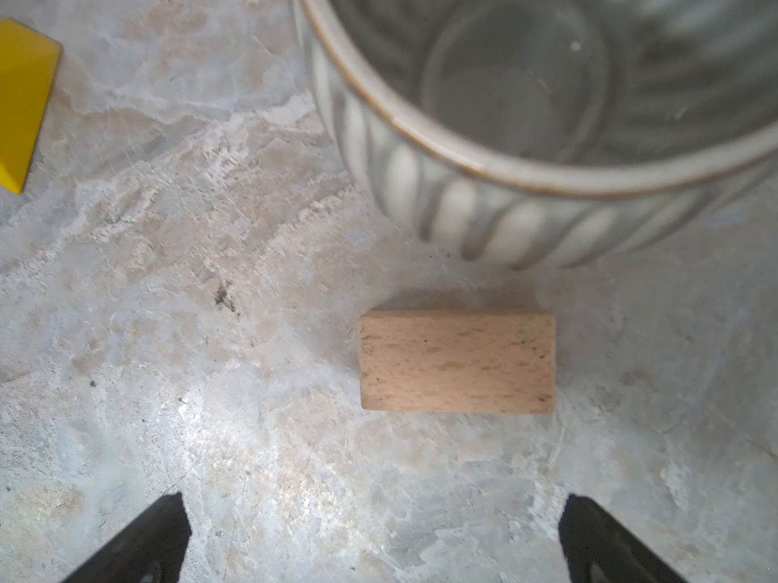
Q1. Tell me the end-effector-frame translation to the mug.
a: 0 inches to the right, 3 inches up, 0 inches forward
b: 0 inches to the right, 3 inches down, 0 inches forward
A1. a

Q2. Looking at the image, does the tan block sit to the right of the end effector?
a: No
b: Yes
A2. b

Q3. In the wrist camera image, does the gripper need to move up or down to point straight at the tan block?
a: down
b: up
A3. b

